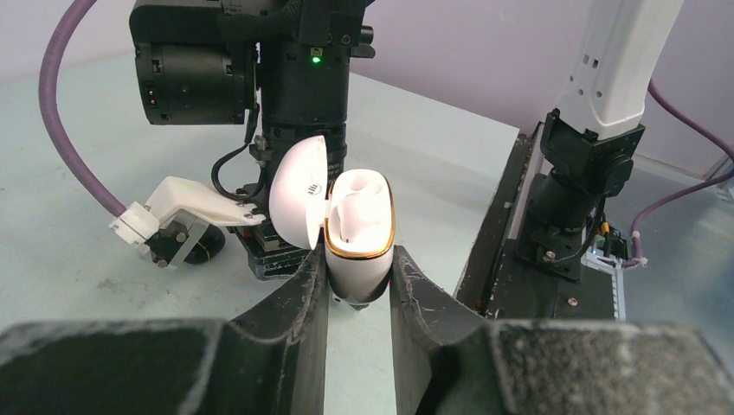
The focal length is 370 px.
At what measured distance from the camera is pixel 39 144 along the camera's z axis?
0.447m

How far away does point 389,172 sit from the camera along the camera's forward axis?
51.0 cm

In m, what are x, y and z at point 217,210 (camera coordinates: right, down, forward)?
(-0.093, 0.001, 0.227)

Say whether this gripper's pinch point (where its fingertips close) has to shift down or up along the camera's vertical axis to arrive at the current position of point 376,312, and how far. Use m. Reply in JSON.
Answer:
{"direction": "down", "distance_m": 0.076}

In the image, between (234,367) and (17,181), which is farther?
(17,181)

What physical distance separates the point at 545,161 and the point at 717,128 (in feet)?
0.918

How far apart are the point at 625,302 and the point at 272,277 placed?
1.193ft

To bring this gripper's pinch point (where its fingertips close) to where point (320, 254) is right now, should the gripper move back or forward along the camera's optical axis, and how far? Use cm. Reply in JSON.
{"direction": "back", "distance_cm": 2.3}

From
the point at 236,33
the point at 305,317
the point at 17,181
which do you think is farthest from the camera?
the point at 17,181

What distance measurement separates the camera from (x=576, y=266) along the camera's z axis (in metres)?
0.404

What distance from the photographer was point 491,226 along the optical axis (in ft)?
1.515

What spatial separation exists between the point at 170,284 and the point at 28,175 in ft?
0.782

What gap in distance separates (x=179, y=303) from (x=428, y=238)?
10.09 inches

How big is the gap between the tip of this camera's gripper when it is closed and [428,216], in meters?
0.310

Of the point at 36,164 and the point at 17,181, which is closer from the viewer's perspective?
the point at 17,181

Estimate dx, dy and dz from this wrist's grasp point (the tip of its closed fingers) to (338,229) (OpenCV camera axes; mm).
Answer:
(-7, -11, -36)

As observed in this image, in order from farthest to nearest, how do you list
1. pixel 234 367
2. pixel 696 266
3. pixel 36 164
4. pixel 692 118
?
pixel 692 118 → pixel 696 266 → pixel 36 164 → pixel 234 367

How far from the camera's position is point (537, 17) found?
0.625 meters

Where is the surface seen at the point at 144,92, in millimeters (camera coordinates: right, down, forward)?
(-119, -61, 195)

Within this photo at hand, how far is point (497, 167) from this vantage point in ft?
1.850

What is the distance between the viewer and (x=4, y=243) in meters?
0.333

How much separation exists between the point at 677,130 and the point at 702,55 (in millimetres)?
120

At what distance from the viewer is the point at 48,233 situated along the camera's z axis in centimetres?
34.7

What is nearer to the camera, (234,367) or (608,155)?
(234,367)

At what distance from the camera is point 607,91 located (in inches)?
12.62

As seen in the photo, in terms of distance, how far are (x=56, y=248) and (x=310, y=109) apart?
291 millimetres

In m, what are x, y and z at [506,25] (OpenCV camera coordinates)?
(0.241, -0.322, 0.651)
